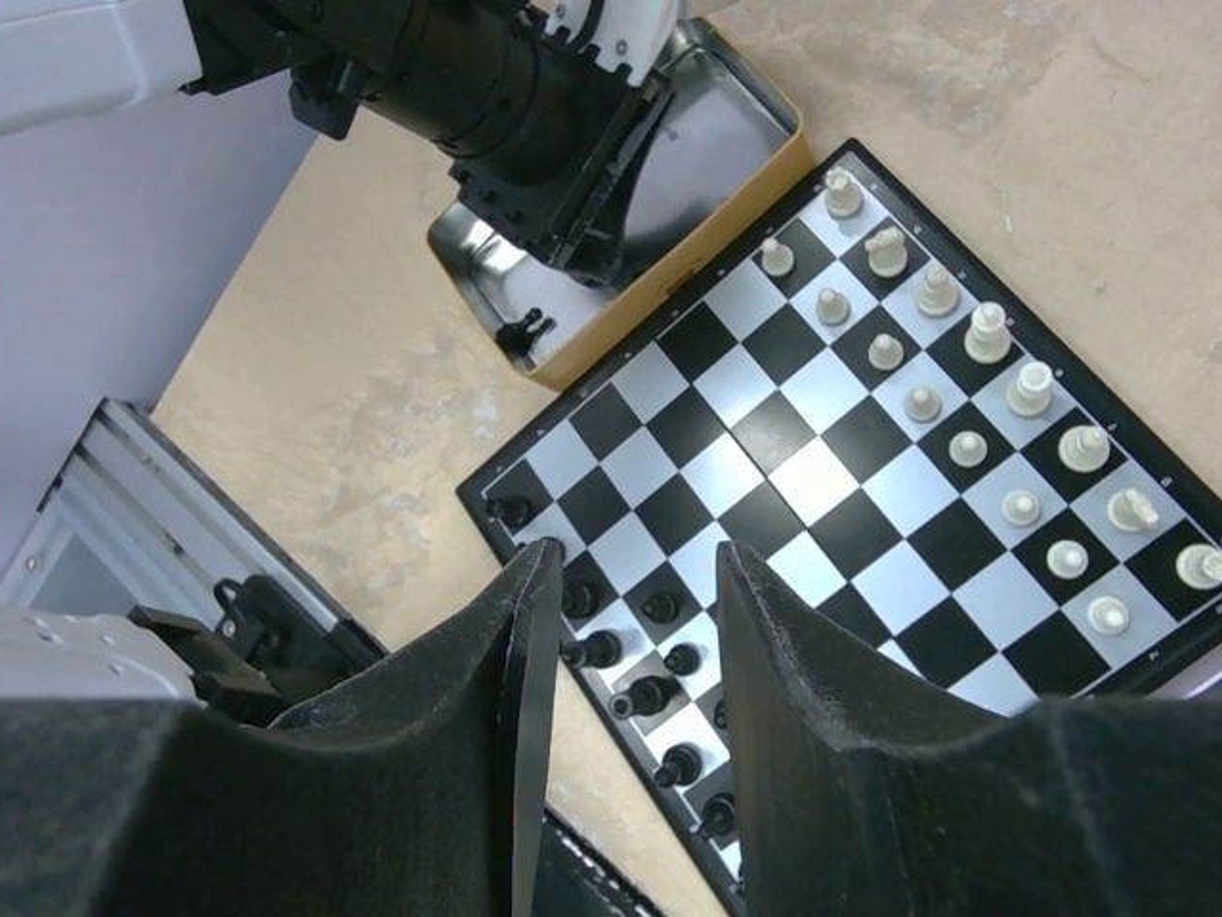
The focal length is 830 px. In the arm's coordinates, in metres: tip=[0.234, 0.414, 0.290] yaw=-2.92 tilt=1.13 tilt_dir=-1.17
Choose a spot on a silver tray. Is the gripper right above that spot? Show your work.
Silver tray: pixel (728, 128)
Where the gripper would land: (845, 606)
Gap right in the picture ≈ -0.047 m
Gap up in the picture ≈ 0.258 m
Picture right, in the arm's axes = (cos(yaw), sin(yaw)) = (cos(-2.92), sin(-2.92)) = (-0.976, -0.220)
Picture up, in the arm's axes = (-sin(yaw), cos(yaw)) = (0.220, -0.976)
Move = gap right × picture right + gap up × picture up = -0.047 × (-0.976, -0.220) + 0.258 × (0.220, -0.976) = (0.103, -0.241) m
Target = tip + move = (0.234, 0.414) + (0.103, -0.241) = (0.337, 0.173) m
Length of the move = √(0.103² + (-0.241)²) = 0.262 m
Lined up (within 0.02 m)? 0.262 ≥ 0.02, so no
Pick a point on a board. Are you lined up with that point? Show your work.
Board: pixel (734, 434)
Where the gripper would land: (845, 606)
Gap right in the picture ≈ -0.048 m
Gap up in the picture ≈ 0.085 m
Picture right, in the arm's axes = (cos(yaw), sin(yaw)) = (cos(-2.92), sin(-2.92)) = (-0.976, -0.220)
Picture up, in the arm's axes = (-sin(yaw), cos(yaw)) = (0.220, -0.976)
Move = gap right × picture right + gap up × picture up = -0.048 × (-0.976, -0.220) + 0.085 × (0.220, -0.976) = (0.066, -0.072) m
Target = tip + move = (0.234, 0.414) + (0.066, -0.072) = (0.300, 0.342) m
Length of the move = √(0.066² + (-0.072)²) = 0.098 m
Lined up (within 0.02 m)? 0.098 ≥ 0.02, so no
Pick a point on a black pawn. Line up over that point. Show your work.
Black pawn: pixel (678, 772)
Where the gripper would land: (845, 606)
Gap right in the picture ≈ -0.079 m
Gap up in the picture ≈ -0.079 m
Picture right, in the arm's axes = (cos(yaw), sin(yaw)) = (cos(-2.92), sin(-2.92)) = (-0.976, -0.220)
Picture up, in the arm's axes = (-sin(yaw), cos(yaw)) = (0.220, -0.976)
Move = gap right × picture right + gap up × picture up = -0.079 × (-0.976, -0.220) + (-0.079) × (0.220, -0.976) = (0.060, 0.094) m
Target = tip + move = (0.234, 0.414) + (0.060, 0.094) = (0.294, 0.508) m
Length of the move = √(0.060² + 0.094²) = 0.112 m
Lined up already (within 0.02 m)? 0.112 ≥ 0.02, so no
